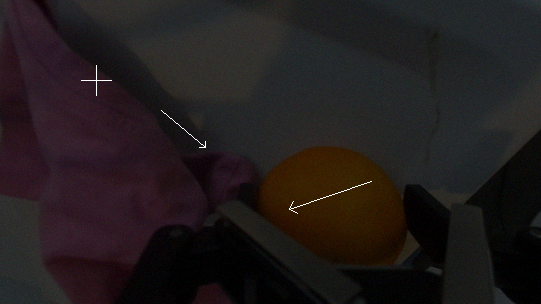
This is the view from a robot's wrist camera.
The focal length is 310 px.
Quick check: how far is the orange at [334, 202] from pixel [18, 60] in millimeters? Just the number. 155
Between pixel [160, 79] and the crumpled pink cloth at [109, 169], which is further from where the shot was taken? pixel [160, 79]
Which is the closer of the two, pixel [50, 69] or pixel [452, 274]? pixel [452, 274]
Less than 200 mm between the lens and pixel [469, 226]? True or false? true
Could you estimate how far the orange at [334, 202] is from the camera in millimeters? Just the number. 133
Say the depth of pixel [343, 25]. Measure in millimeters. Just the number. 125
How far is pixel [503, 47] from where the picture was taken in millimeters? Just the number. 122
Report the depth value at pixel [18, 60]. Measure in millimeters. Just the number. 140
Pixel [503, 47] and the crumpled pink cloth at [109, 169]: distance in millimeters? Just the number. 166
